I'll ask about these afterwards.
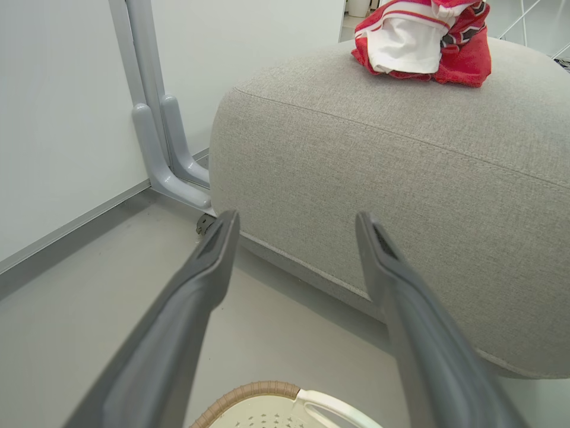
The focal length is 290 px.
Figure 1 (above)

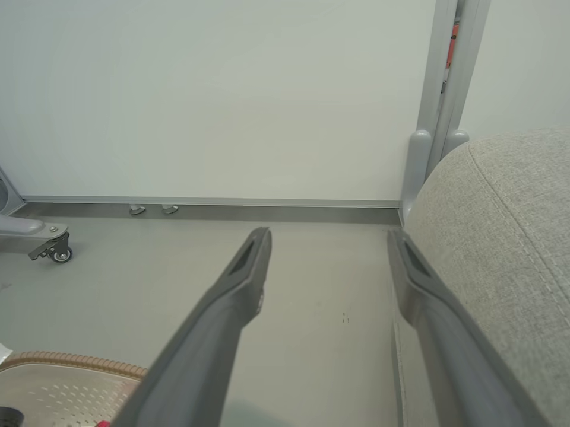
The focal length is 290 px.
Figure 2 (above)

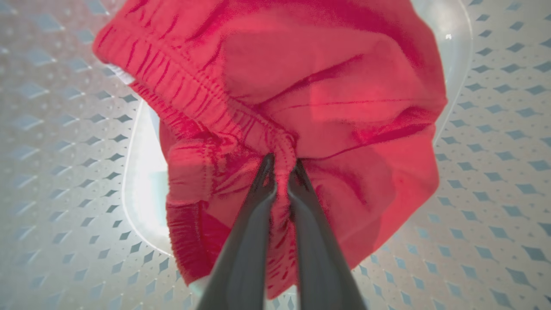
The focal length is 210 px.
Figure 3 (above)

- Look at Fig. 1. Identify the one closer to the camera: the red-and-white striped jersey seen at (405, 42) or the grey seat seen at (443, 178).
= grey seat
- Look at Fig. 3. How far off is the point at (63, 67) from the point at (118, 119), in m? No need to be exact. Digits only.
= 0.04
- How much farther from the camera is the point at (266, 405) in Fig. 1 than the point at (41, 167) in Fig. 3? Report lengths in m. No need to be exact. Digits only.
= 0.19
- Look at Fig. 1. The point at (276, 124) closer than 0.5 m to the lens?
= Yes.
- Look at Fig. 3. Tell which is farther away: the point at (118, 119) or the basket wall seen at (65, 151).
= point at (118, 119)
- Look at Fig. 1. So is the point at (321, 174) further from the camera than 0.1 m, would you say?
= Yes.
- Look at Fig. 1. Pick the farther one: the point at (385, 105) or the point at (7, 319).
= point at (7, 319)
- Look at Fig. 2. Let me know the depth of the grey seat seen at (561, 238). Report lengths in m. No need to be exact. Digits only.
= 0.14
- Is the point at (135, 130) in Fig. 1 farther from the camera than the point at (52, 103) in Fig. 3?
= Yes.
